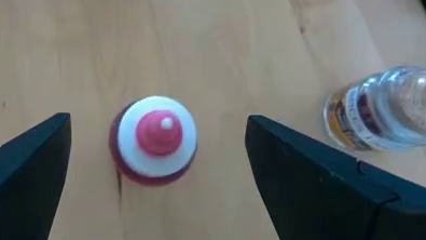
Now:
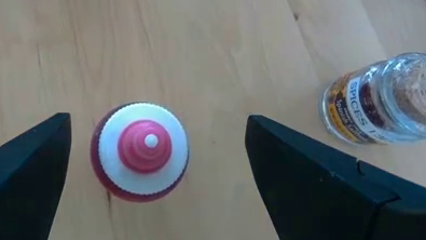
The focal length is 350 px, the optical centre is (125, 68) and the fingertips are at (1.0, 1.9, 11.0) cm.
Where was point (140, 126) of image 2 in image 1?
[157, 113]
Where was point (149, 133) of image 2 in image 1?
[165, 117]
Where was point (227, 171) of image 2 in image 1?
[231, 170]
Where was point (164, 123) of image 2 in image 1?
[177, 113]
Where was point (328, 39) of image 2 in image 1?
[331, 52]
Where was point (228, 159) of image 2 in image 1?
[231, 160]
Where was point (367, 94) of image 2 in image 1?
[364, 103]
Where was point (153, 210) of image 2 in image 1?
[160, 203]
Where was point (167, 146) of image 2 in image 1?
[180, 132]
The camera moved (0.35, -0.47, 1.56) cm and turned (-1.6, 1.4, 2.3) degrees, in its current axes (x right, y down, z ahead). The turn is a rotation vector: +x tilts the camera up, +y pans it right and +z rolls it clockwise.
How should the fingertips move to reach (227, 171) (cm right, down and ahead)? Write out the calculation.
In image 1: (231, 170)
Lens distortion: small
Corrected for the turn = (231, 170) rotated by (1.6, -1.4, -2.3) degrees = (225, 155)
Disparity in y = 155 - 171 = -16 px
Pixels from centre = 155 - 68 = 87 px
Depth = (focal length × move down - pixels from centre × move ahead) / disparity = (350 × (-0.47) - 87 × 1.56) / (-16) = (-164.5 - 135.72) / (-16) = -300.22 / (-16) = 18.8 cm
Right of the camera = (x - centre x) × depth / focal length = (227 - 125) × 18.8 / 350 = 5.5 cm
Down from the camera = (y - centre y) × depth / focal length = (171 - 68) × 18.8 / 350 = 5.5 cm
From the fingertips = (right, down, depth) - fingertips = (5.5, 5.5, 18.8) - (1.0, 1.9, 11.0) = (4.5, 3.6, 7.8) cm
Between the fingers? no
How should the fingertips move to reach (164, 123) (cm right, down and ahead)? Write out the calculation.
In image 1: (177, 113)
Lens distortion: small
Corrected for the turn = (177, 113) rotated by (1.6, -1.4, -2.3) degrees = (170, 101)
Disparity in y = 101 - 123 = -22 px
Pixels from centre = 101 - 68 = 33 px
Depth = (focal length × move down - pixels from centre × move ahead) / disparity = (350 × (-0.47) - 33 × 1.56) / (-22) = (-164.5 - 51.48) / (-22) = -215.98 / (-22) = 9.8 cm
Right of the camera = (x - centre x) × depth / focal length = (164 - 125) × 9.8 / 350 = 1.1 cm
Down from the camera = (y - centre y) × depth / focal length = (123 - 68) × 9.8 / 350 = 1.5 cm
From the fingertips = (right, down, depth) - fingertips = (1.1, 1.5, 9.8) - (1.0, 1.9, 11.0) = (0.1, -0.4, -1.2) cm
Between the fingers? yes
